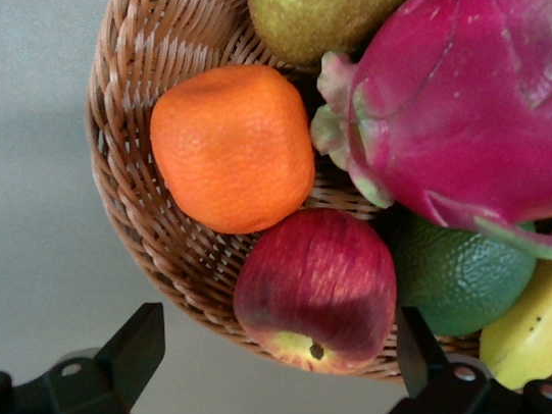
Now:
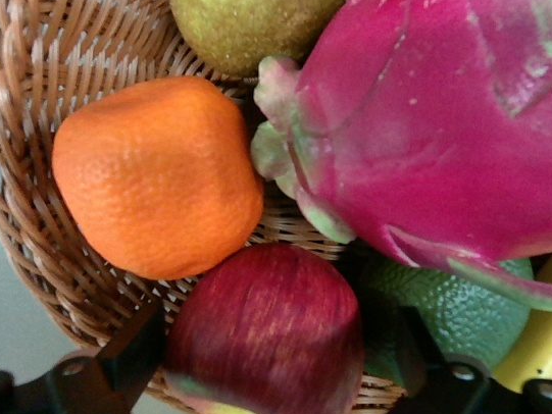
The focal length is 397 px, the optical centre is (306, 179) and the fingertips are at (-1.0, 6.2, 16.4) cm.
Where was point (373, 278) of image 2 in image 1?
[403, 239]
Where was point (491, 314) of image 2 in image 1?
[501, 270]
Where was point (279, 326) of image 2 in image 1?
[336, 271]
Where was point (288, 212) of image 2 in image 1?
[327, 184]
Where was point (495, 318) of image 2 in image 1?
[504, 273]
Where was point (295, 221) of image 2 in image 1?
[333, 192]
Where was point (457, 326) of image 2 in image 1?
[473, 279]
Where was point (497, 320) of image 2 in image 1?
[506, 275]
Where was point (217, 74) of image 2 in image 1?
[274, 62]
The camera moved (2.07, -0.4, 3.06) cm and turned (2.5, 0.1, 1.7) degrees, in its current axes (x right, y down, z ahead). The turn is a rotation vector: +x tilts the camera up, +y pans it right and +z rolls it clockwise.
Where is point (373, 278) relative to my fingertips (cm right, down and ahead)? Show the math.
Same point in image 1: (403, 239)
Lens distortion: small
Corrected for the turn = (403, 239) rotated by (-2.5, -0.1, -1.7) degrees = (405, 254)
Disparity in x = 405 − 373 = 32 px
Pixels from centre = 405 − 306 = 99 px
Depth = (focal length × move right − pixels from centre × move ahead) ÷ disparity = (397 × 2.07 − 99 × 3.06) ÷ 32 = (821.79 − 302.94) ÷ 32 = 518.85 ÷ 32 = 16.2 cm
Right of the camera = (x − centre x) × depth ÷ focal length = (373 − 306) × 16.2 ÷ 397 = 2.7 cm
Down from the camera = (y − centre y) × depth ÷ focal length = (278 − 179) × 16.2 ÷ 397 = 4.0 cm
From the fingertips = (right, down, depth) − fingertips = (2.7, 4.0, 16.2) − (-1.0, 6.2, 16.4) = (3.7, -2.2, -0.2) cm
Between the fingers? no
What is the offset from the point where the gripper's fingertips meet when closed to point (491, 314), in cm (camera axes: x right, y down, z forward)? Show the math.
Same point in image 1: (501, 270)
Lens distortion: small
Corrected for the turn = (501, 270) rotated by (-2.5, -0.1, -1.7) degrees = (505, 282)
Disparity in y = 282 − 314 = -32 px
Pixels from centre = 282 − 179 = 103 px
Depth = (focal length × move down − pixels from centre × move ahead) ÷ disparity = (397 × (-0.4) − 103 × 3.06) ÷ (-32) = (-158.8 − 315.18) ÷ (-32) = -473.98 ÷ (-32) = 14.8 cm
Right of the camera = (x − centre x) × depth ÷ focal length = (491 − 306) × 14.8 ÷ 397 = 6.9 cm
Down from the camera = (y − centre y) × depth ÷ focal length = (314 − 179) × 14.8 ÷ 397 = 5.0 cm
From the fingertips = (right, down, depth) − fingertips = (6.9, 5.0, 14.8) − (-1.0, 6.2, 16.4) = (7.9, -1.2, -1.6) cm
Between the fingers? no
